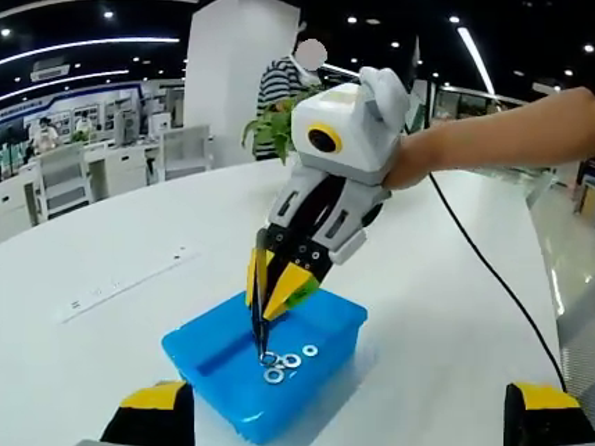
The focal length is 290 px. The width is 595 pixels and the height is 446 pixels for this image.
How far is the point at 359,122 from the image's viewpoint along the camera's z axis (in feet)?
0.593

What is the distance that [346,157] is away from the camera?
207 millimetres

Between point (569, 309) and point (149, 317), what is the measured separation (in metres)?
0.607

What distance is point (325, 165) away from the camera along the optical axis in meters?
0.233

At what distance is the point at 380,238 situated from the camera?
0.565m

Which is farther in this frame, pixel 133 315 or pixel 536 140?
pixel 133 315

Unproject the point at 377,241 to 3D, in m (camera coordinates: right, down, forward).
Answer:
(0.156, 0.035, 0.554)

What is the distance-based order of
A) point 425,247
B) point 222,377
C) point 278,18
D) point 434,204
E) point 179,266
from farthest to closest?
point 278,18, point 434,204, point 425,247, point 179,266, point 222,377

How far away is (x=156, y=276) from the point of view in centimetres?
42.2

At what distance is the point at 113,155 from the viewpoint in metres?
2.106

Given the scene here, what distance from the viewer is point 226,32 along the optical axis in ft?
9.409

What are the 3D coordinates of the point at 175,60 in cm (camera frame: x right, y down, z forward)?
(-229.6, -294.2, 437.6)

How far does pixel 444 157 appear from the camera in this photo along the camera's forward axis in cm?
25.5

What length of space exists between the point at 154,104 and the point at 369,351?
562.1 centimetres

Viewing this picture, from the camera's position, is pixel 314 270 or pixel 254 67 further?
pixel 254 67

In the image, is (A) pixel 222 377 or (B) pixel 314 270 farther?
(A) pixel 222 377

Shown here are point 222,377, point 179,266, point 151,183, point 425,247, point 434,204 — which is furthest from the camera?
point 151,183

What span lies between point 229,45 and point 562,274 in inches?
170.81

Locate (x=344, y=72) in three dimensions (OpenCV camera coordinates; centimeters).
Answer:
(74.3, -275.2, 478.5)

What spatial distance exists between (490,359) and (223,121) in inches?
133.26

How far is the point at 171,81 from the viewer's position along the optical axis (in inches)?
181.61

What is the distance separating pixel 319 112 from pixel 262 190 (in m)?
0.714

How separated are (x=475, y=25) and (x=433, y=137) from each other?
4.477 m
